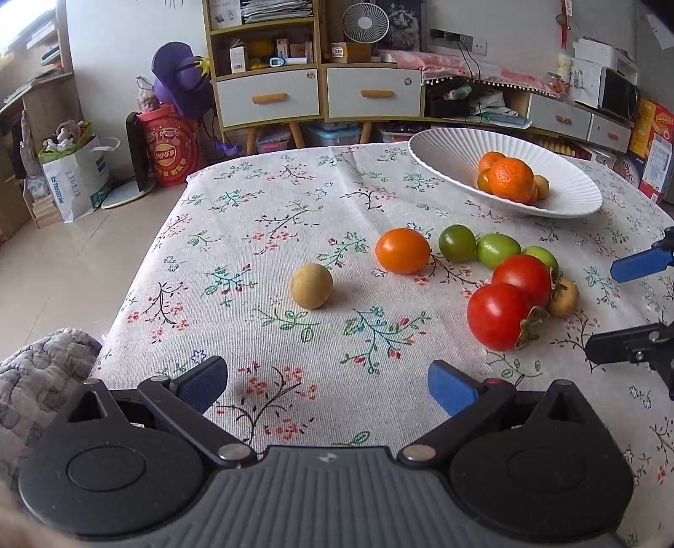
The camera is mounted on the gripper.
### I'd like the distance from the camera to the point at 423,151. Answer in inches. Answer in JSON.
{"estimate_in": 11.2}

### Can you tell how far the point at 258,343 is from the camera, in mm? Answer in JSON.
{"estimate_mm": 170}

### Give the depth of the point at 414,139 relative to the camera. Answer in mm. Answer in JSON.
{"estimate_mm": 291}

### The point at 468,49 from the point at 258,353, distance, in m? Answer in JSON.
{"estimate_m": 1.639}

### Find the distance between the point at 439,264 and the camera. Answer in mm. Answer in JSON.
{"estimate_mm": 214}

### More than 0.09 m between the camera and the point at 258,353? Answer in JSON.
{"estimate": true}

